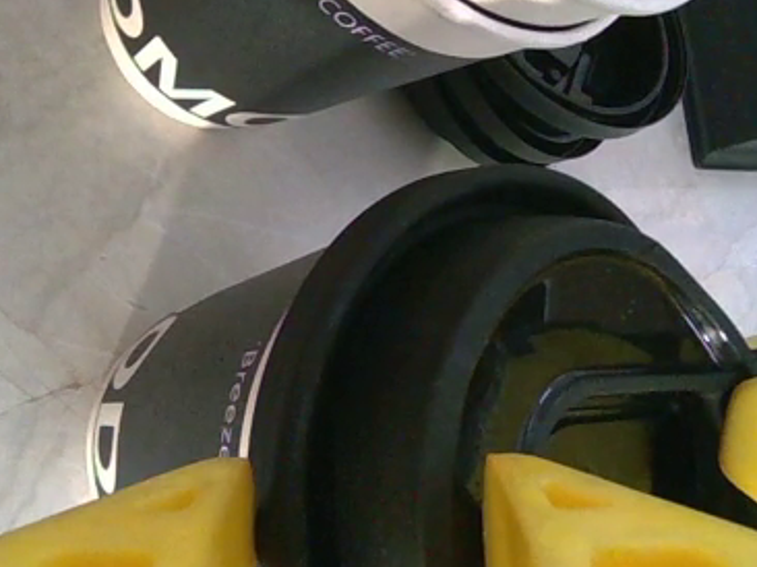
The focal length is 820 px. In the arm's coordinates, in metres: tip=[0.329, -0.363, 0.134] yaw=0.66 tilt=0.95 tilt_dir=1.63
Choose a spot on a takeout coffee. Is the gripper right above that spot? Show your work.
Takeout coffee: at (394, 402)
Spot straight below the gripper: (367, 502)
Offset right in the image ≈ 0.002 m
Offset up in the image ≈ 0.011 m
Image right, in the arm's axes = (cos(yaw), sin(yaw)) = (cos(0.66), sin(0.66)) = (0.790, 0.613)
Image up, in the arm's axes = (-sin(yaw), cos(yaw)) = (-0.613, 0.790)
Move = offset right × image right + offset up × image up = 0.002 × (0.790, 0.613) + 0.011 × (-0.613, 0.790) = (-0.005, 0.010) m
New position = tip + move = (0.329, -0.363) + (-0.005, 0.010) = (0.324, -0.353) m
Distance to move = √((-0.005)² + 0.010²) = 0.011 m
Lined up (within 0.02 m)? 0.011 < 0.02, so yes
